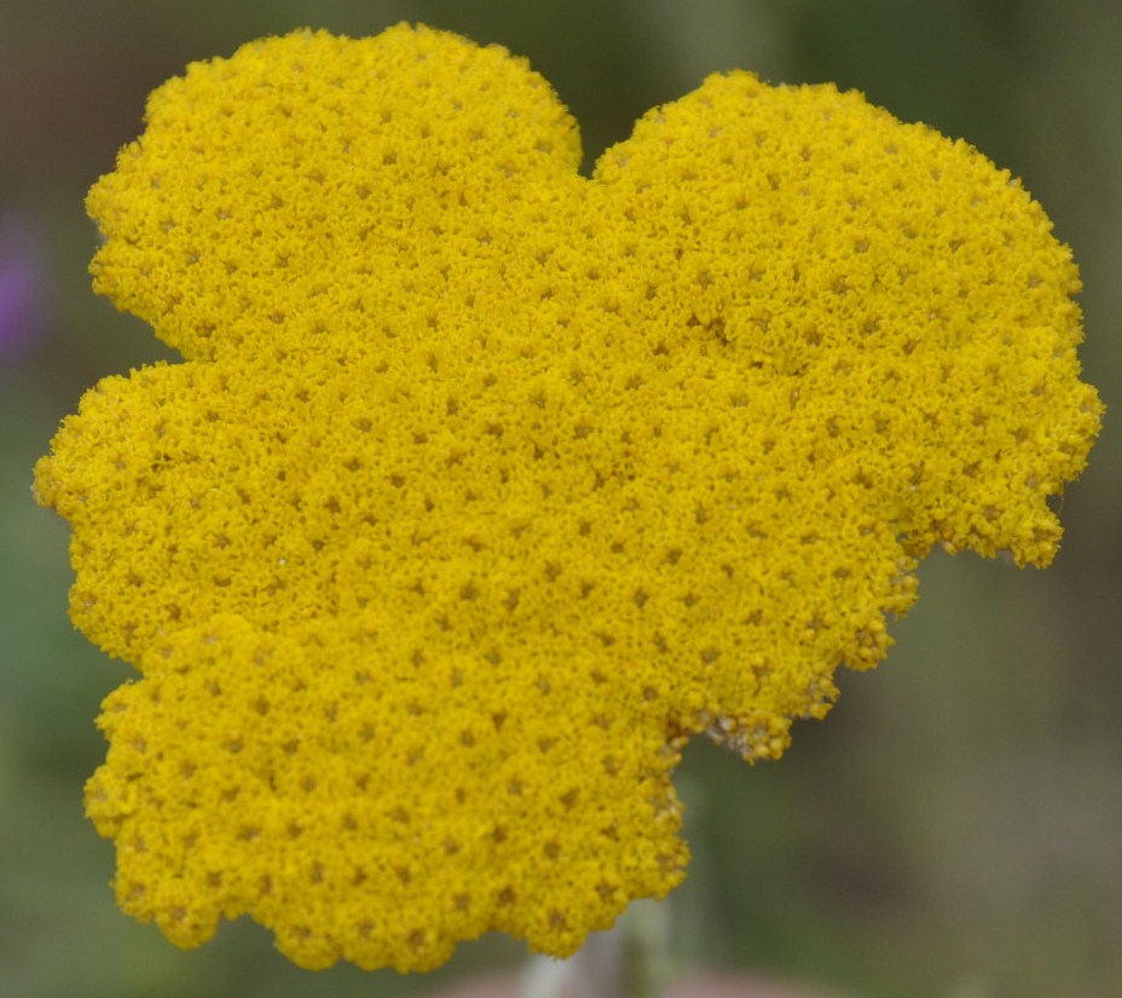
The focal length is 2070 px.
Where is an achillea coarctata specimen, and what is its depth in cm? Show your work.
Location: (522, 468)
Endpoints: (102, 722), (1008, 178)
Size in the image = sqrt((1008 - 102)**2 + (722 - 178)**2) = 1057 px
Real size ~ 6.6 cm
Depth = focal length * real size / size in the image = 2070 * 6.6 / 1057 = 12.9 cm
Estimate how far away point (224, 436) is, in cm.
13.0
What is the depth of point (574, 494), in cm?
12.8
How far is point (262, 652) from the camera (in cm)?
12.5
